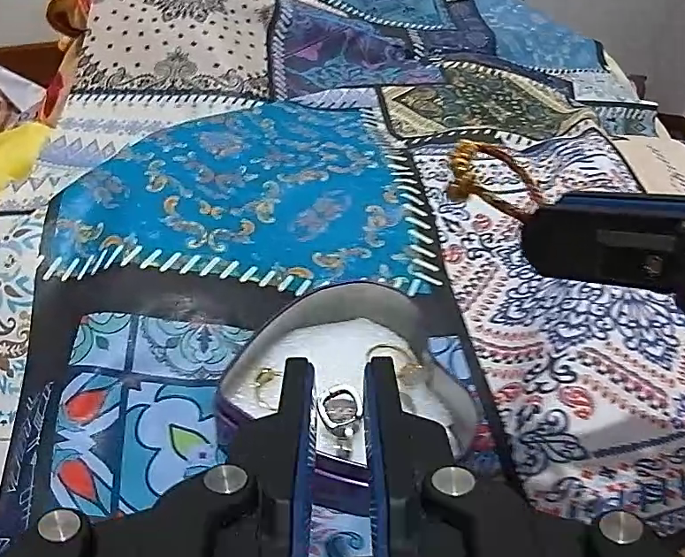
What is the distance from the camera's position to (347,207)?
33.0 centimetres

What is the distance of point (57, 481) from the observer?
19.3 cm

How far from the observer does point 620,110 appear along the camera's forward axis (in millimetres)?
635

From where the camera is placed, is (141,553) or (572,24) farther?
(572,24)

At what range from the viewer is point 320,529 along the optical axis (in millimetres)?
192

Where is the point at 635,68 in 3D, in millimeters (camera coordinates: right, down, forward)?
(1173, -818, 1823)

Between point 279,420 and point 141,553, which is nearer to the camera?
point 141,553

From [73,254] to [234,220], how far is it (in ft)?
0.308

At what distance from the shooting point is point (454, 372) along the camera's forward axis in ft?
0.849

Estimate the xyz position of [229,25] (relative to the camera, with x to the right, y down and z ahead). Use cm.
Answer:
(-13.0, -28.8, 56.4)

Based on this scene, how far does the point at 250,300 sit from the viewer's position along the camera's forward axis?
26.6cm

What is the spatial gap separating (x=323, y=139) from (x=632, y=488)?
0.332 m

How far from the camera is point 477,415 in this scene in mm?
203

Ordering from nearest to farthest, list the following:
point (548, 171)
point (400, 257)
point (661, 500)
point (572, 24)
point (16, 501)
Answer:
1. point (661, 500)
2. point (16, 501)
3. point (400, 257)
4. point (548, 171)
5. point (572, 24)

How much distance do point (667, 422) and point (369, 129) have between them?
1.134 feet

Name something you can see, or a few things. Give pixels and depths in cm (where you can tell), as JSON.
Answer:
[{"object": "silver ring", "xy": [339, 410]}, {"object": "patchwork bedspread", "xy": [254, 192], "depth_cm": 33.1}, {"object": "white heart-shaped jewelry box", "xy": [342, 342], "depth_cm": 24.0}, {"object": "bracelet", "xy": [488, 179]}]

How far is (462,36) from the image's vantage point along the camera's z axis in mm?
734

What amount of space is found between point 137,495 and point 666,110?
251.4 cm
